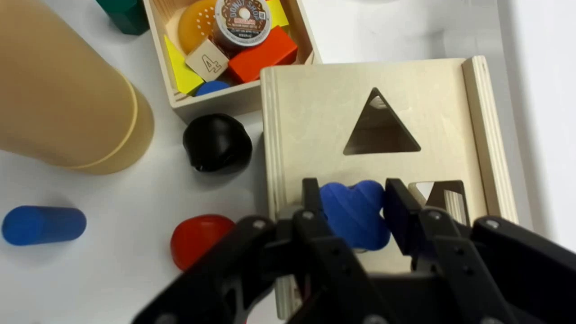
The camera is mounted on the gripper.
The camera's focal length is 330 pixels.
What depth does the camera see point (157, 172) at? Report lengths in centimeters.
Looks like 32.0 centimeters.
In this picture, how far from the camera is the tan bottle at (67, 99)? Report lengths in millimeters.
194 millimeters, roughly.
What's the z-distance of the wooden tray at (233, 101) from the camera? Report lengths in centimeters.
Its depth is about 29.6 centimeters.
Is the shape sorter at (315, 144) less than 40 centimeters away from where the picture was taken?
Yep.
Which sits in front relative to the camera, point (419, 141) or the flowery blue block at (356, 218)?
Should be the flowery blue block at (356, 218).
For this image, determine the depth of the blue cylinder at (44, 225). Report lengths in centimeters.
Approximately 24.8 centimeters.
